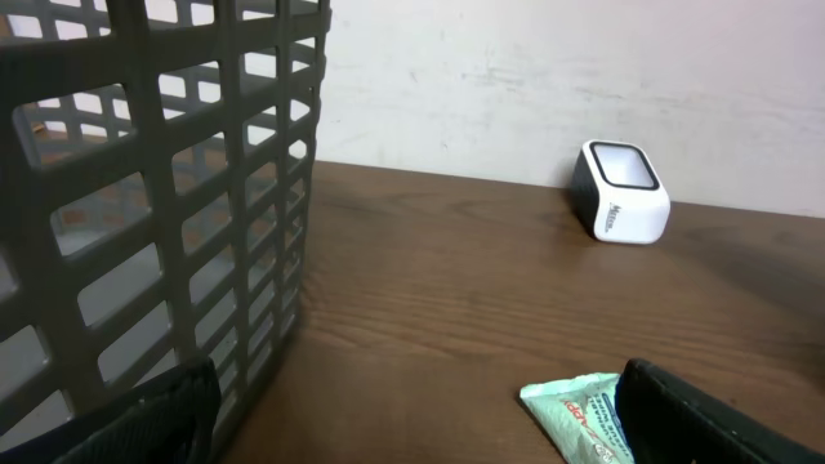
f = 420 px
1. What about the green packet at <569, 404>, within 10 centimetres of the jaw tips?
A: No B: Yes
A: No
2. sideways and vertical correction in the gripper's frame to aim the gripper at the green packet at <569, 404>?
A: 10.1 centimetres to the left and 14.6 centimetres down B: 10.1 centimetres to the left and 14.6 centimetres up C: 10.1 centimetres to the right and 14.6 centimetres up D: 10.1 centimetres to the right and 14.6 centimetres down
D: 10.1 centimetres to the right and 14.6 centimetres down
